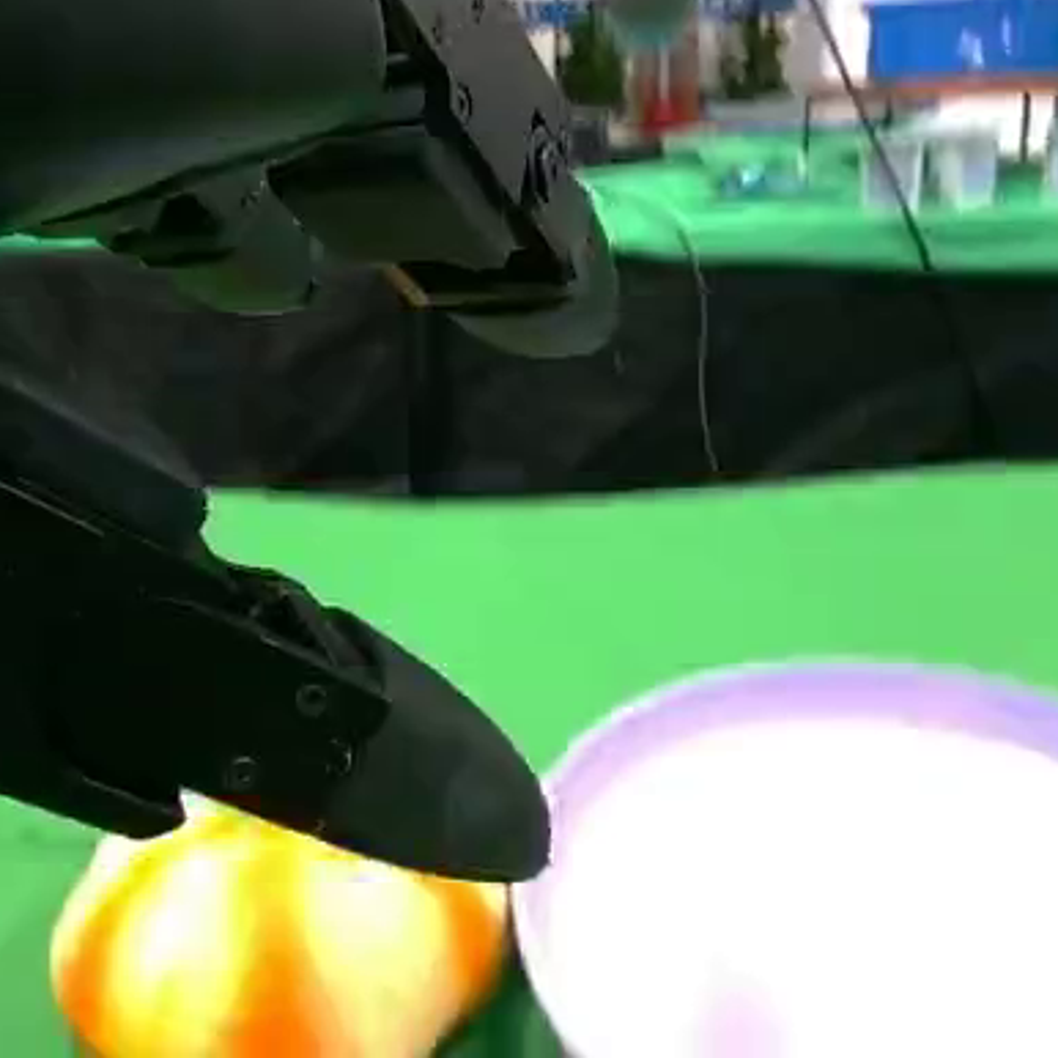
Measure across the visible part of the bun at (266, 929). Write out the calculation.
Actual size ≈ 10.2 cm
Edge pixels: (56, 929), (508, 929)
Apparent size = 508 - 56 = 452 px
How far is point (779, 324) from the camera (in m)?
0.89
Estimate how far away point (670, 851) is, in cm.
29.2
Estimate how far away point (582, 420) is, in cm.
92.2
